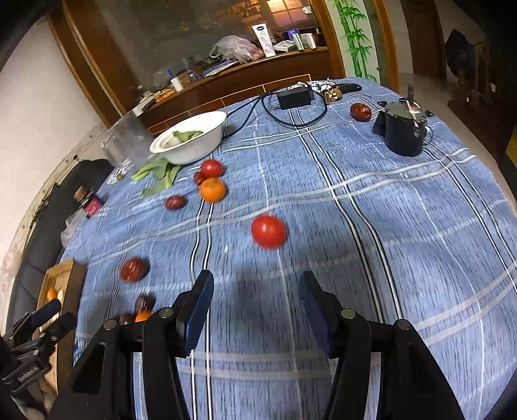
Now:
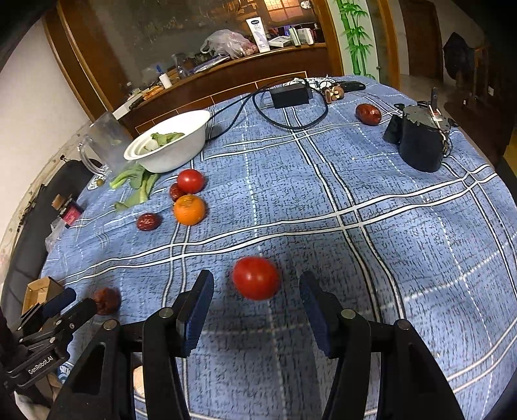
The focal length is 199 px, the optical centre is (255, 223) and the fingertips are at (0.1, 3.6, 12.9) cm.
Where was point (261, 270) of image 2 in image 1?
[273, 223]
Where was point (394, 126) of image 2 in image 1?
[380, 120]
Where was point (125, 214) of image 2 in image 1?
[152, 198]
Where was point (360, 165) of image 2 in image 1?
[350, 153]
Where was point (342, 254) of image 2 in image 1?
[334, 215]
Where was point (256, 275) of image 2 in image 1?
[269, 227]
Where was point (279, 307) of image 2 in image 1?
[287, 255]
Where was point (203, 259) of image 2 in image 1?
[225, 226]
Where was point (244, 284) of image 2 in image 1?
[260, 233]
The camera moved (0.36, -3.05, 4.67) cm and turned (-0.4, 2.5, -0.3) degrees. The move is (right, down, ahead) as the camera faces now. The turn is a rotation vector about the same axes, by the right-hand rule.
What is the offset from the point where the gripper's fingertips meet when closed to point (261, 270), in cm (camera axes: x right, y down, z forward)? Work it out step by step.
Match in image 1: (273, 223)
Lens distortion: small
With the camera's turn undone = (273, 223) rotated by (0.4, -2.5, 0.3) degrees = (264, 222)
Disparity in y = 222 − 270 = -48 px
Pixels from centre = 222 − 223 = -1 px
Depth = (focal length × move down − pixels from centre × move ahead) ÷ disparity = (199 × (-3.05) − (-1) × 4.67) ÷ (-48) = (-606.95 − (-4.67)) ÷ (-48) = -602.28 ÷ (-48) = 12.5 cm
Right of the camera = (x − centre x) × depth ÷ focal length = (261 − 255) × 12.5 ÷ 199 = 0.4 cm
Down from the camera = (y − centre y) × depth ÷ focal length = (270 − 223) × 12.5 ÷ 199 = 3.0 cm
From the fingertips = (right, down, depth) − fingertips = (0.4, 3.0, 12.5) − (0.1, 3.6, 12.9) = (0.3, -0.6, -0.4) cm
Is that point where the fingertips would close? yes
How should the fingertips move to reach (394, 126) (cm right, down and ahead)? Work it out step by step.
Match in image 1: (380, 120)
Lens distortion: too large to triangulate
Estimated depth ≈ 16.9 cm
Right of the camera ≈ 16.1 cm
Down from the camera ≈ -11.2 cm
From the fingertips = (right, down, depth) − fingertips = (16.1, -11.2, 16.9) − (0.1, 3.6, 12.9) = (16.0, -14.8, 4.0) cm
Is that point where the fingertips would close? no
